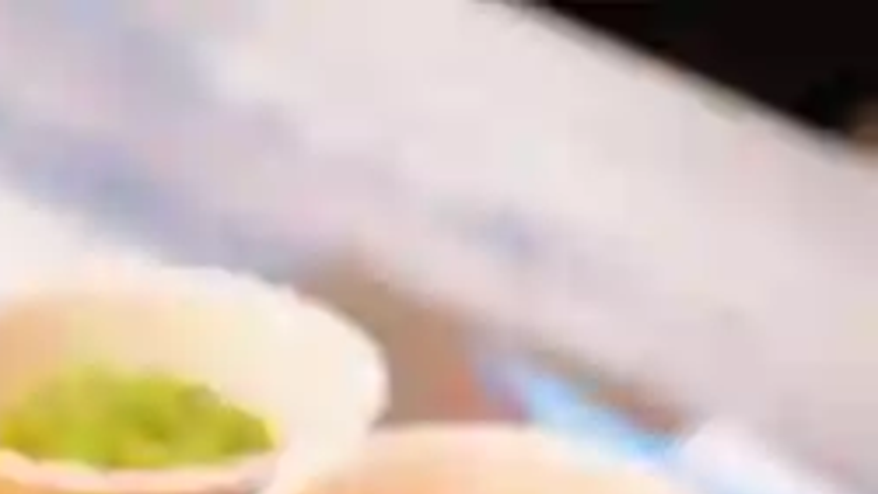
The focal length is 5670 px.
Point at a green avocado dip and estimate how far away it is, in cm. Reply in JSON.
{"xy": [127, 422], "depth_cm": 119.4}
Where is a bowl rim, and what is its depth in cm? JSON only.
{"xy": [554, 453], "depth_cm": 118.2}
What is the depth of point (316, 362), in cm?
122.5
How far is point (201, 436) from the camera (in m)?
1.191
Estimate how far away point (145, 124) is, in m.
1.444
